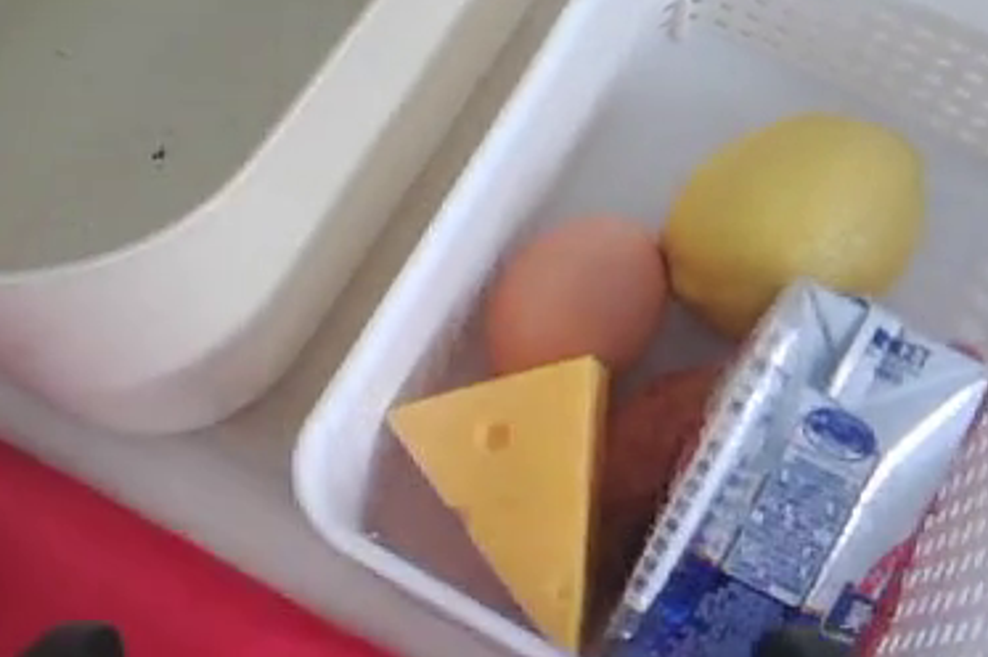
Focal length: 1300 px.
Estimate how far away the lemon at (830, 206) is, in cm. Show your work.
True size ≈ 6.8 cm
Edge pixels: (662, 253), (925, 181)
Apparent size = sqrt((925 - 662)^2 + (253 - 181)^2) = 273 px
Depth = focal length * true size / apparent size = 1300 * 6.8 / 273 = 32.4 cm
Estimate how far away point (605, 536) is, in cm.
31.2
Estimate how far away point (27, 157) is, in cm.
37.4
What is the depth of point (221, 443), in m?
0.351
